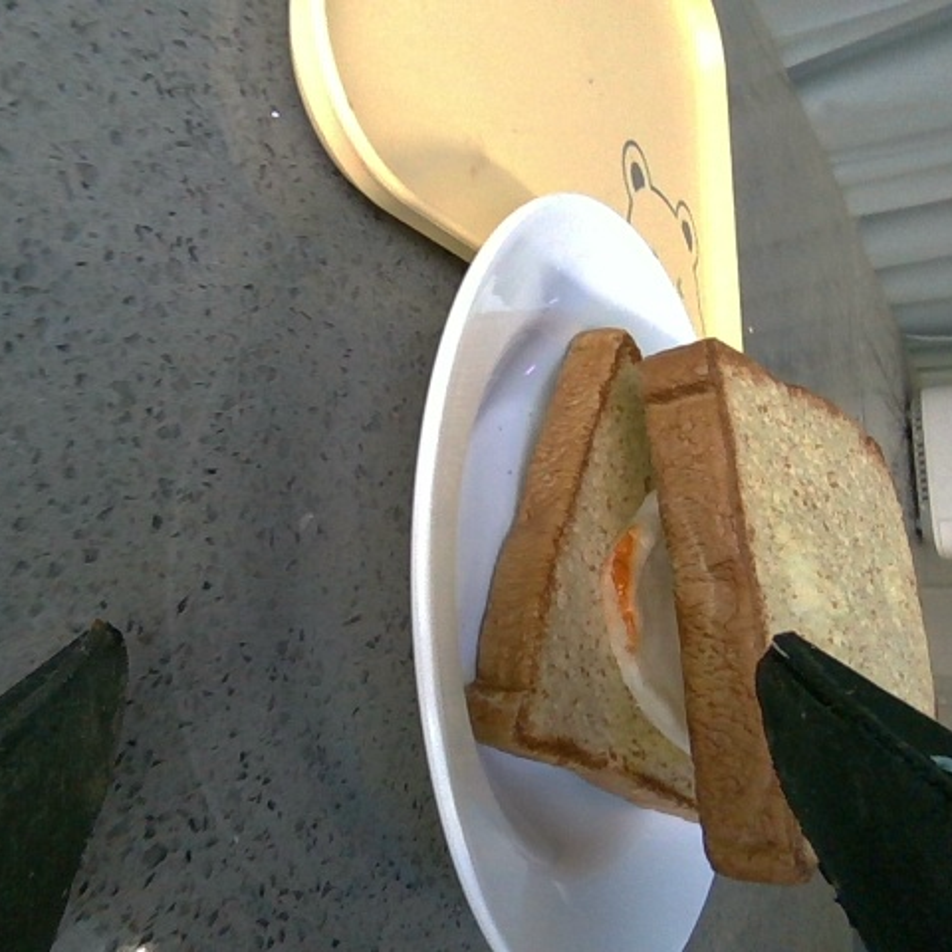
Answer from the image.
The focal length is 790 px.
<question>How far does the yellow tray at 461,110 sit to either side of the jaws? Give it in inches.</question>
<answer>right: 0.6 in</answer>
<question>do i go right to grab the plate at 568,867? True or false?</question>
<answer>true</answer>
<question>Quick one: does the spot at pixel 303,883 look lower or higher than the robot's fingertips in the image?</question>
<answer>lower</answer>
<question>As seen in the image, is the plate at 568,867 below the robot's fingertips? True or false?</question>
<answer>true</answer>
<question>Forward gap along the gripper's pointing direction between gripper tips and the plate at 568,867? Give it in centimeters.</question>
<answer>~4.0 cm</answer>
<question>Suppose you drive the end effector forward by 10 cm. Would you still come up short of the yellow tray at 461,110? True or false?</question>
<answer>true</answer>
